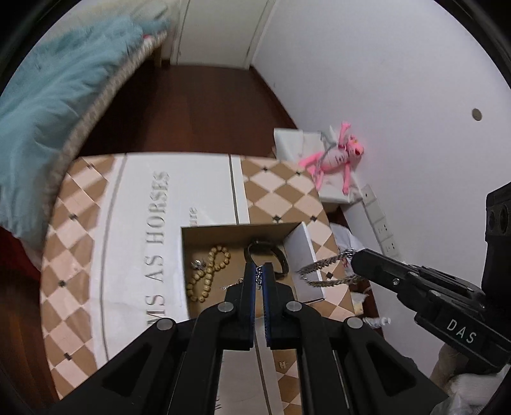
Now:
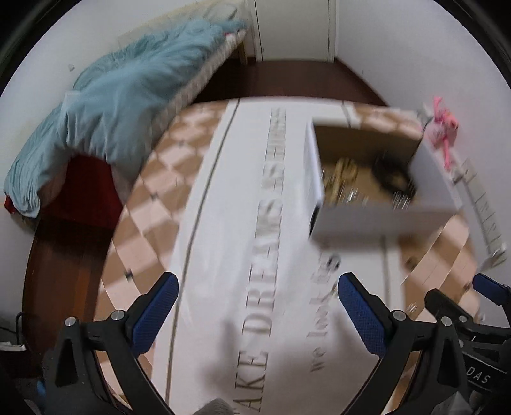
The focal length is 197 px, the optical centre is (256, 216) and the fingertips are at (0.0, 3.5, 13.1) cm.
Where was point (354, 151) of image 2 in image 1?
[229, 239]
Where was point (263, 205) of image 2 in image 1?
[149, 298]
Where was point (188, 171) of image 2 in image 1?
[83, 260]
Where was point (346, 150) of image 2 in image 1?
[220, 239]
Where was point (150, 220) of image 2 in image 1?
[65, 308]
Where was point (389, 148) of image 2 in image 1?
[265, 233]
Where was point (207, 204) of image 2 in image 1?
[105, 293]
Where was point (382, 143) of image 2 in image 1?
[257, 230]
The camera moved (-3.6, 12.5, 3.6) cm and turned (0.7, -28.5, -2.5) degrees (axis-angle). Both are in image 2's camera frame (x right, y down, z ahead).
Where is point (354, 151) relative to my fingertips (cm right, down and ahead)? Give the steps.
Match in image 1: (229, 239)
Lens distortion: too large to triangulate
Estimated depth ≈ 23.1 cm
Right of the camera ≈ 13.3 cm
Down from the camera ≈ -8.8 cm
Offset = (right, down, depth) - fingertips = (13.3, -8.8, 23.1) - (0.0, 3.5, 13.1) = (13.3, -12.3, 10.0) cm
Between the fingers? no
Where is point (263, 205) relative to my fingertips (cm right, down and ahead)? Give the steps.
Match in image 1: (149, 298)
Lens distortion: too large to triangulate
Estimated depth ≈ 23.5 cm
Right of the camera = (x - centre x) * depth / focal length = (263 - 256) * 23.5 / 197 = 0.8 cm
Down from the camera = (y - centre y) * depth / focal length = (205 - 216) * 23.5 / 197 = -1.3 cm
Offset = (right, down, depth) - fingertips = (0.8, -1.3, 23.5) - (0.0, 3.5, 13.1) = (0.8, -4.8, 10.4) cm
Between the fingers? no
